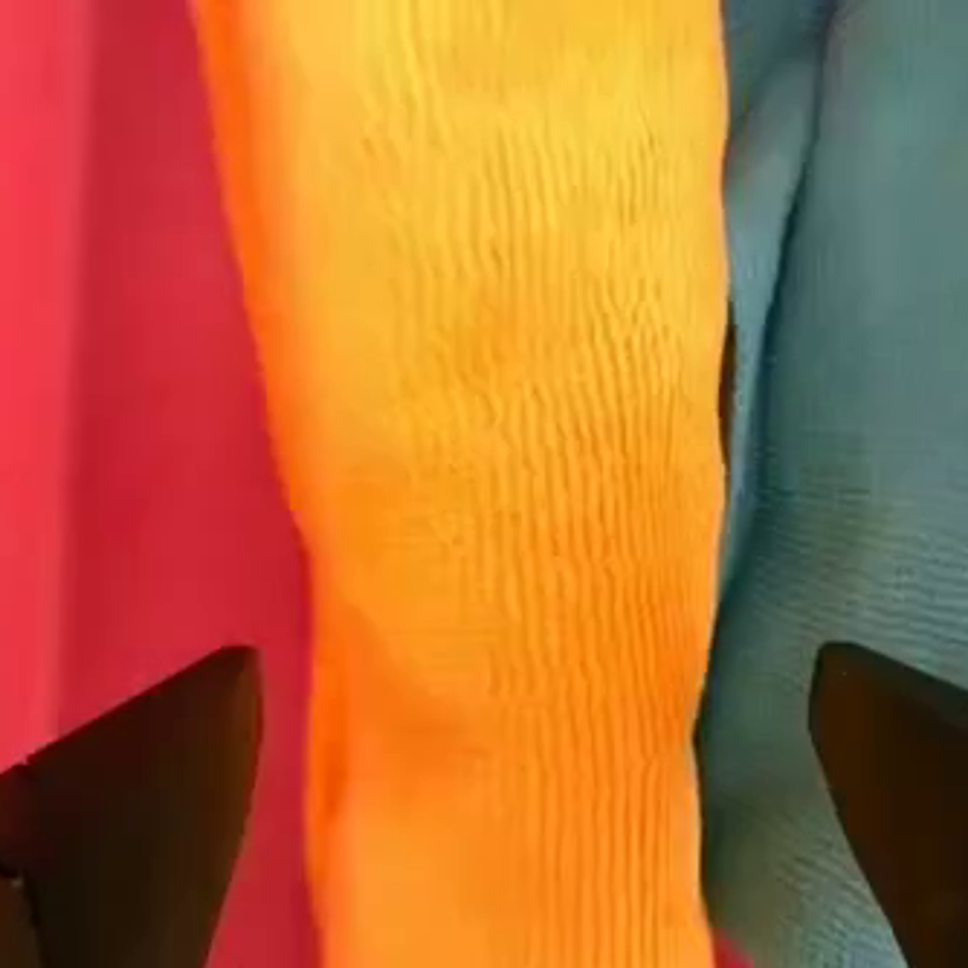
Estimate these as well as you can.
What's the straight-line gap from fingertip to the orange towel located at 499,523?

About 0.025 m from the orange towel located at 499,523.

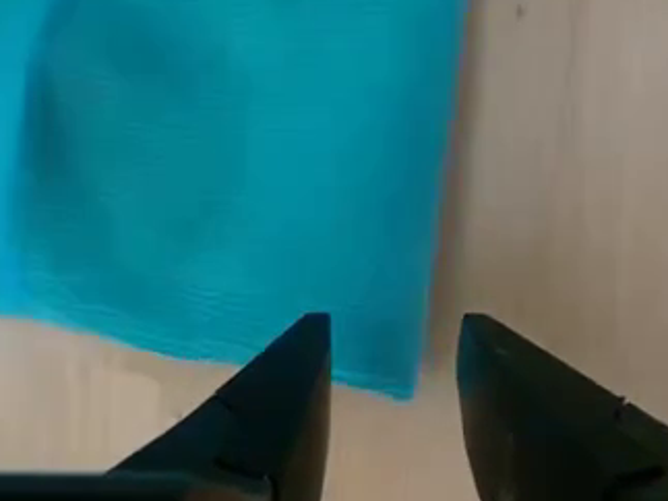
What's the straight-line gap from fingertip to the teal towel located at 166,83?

About 0.092 m from the teal towel located at 166,83.

